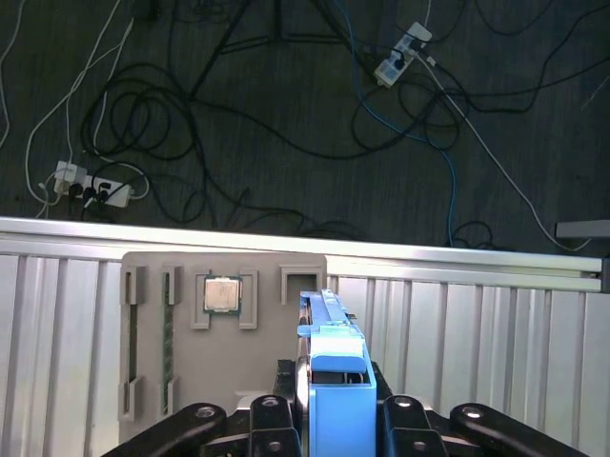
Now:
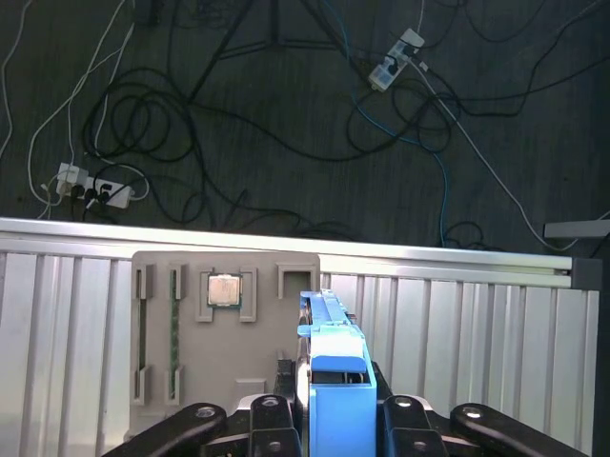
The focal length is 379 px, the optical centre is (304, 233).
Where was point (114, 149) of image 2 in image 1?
[114, 146]
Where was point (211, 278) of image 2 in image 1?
[207, 281]
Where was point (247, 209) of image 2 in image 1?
[249, 209]
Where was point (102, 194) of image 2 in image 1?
[101, 193]
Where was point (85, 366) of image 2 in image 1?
[71, 376]
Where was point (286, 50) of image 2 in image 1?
[289, 45]
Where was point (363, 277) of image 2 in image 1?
[374, 280]
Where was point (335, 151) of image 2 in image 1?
[339, 149]
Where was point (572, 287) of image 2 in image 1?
[602, 290]
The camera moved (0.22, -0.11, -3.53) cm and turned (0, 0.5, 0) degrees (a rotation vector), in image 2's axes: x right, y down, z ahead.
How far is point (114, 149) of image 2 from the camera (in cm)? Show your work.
In image 1: (114, 146)
Lens distortion: small
With the camera's turn undone = (114, 146) rotated by (0, -0.5, 0) degrees = (110, 146)
Disparity in x = 110 - 114 = -4 px, too small to triangulate
Depth: about 123.1 cm
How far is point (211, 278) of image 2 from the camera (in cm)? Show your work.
In image 1: (207, 281)
Lens distortion: small
With the camera's turn undone = (207, 281) rotated by (0, -0.5, 0) degrees = (203, 281)
Disparity in x = 203 - 211 = -8 px, too small to triangulate
Depth: about 40.1 cm
